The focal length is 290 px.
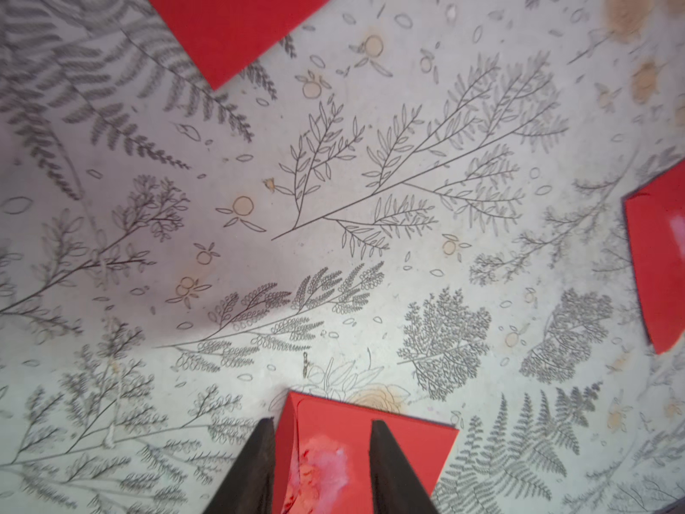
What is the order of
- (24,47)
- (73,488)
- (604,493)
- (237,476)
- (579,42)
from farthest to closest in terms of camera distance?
1. (604,493)
2. (579,42)
3. (73,488)
4. (24,47)
5. (237,476)

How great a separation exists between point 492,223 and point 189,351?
16.6cm

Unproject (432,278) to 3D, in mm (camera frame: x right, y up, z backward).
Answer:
(47, -11, -156)

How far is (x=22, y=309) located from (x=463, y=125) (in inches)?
8.16

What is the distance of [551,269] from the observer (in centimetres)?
17.8

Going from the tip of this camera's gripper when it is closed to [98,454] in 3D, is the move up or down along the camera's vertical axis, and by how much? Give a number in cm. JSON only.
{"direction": "down", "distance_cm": 3.1}

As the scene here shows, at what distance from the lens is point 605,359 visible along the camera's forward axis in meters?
0.20

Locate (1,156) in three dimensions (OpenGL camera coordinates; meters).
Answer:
(-0.124, 0.034, -0.099)

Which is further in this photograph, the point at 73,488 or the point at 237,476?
the point at 73,488

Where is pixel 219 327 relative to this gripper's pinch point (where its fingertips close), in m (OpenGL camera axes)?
(-0.053, 0.023, -0.036)

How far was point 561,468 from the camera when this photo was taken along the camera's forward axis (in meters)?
0.21

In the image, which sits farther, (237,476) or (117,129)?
(117,129)

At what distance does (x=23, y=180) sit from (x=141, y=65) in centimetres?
5.9

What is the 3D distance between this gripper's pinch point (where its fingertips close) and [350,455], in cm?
8.2

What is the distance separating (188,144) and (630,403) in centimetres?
32.5

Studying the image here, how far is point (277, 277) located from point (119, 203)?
0.227ft

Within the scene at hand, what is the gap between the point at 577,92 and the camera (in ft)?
0.54

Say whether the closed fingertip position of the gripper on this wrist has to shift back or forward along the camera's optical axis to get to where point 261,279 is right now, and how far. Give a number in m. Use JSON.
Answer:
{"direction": "forward", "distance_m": 0.038}

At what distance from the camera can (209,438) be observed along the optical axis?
0.447 feet

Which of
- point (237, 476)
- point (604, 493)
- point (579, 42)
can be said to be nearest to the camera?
point (237, 476)

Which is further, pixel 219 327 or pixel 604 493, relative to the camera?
pixel 604 493

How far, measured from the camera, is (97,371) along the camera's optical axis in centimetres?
11.8

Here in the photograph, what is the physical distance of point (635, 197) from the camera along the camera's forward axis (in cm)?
18.3

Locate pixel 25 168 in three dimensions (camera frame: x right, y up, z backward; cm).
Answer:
(-11.8, 3.1, -10.2)

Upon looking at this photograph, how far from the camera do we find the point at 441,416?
6.81 inches

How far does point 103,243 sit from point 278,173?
7.6cm

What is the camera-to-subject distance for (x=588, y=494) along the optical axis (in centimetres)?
22.2
